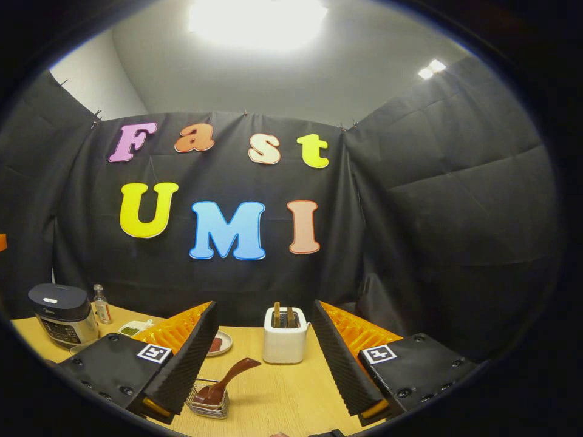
**how far away is the point at [126, 251] from the camera in this shot**
70.1 cm, roughly.

**how far away is the point at [216, 275] from the camera in this shot**
84.5 cm, roughly.

**how far away is the point at [291, 184] from the camera in this shot**
108.1 cm, roughly.

**how far away is the point at [327, 284] from the camera in this shot**
101.3 cm, roughly.

**how far away is the point at [110, 261] from the camera in this shot**
64.9 cm, roughly.

**how far away is the point at [384, 115] from the camera in this shot**
90.0 cm, roughly.

**Q: distance between the point at [216, 275] and the point at [291, 184]?**
Straight line: 67.6 cm.

**Distance of the point at [110, 261] relative to the point at [384, 115]?**
It's about 177.7 cm.

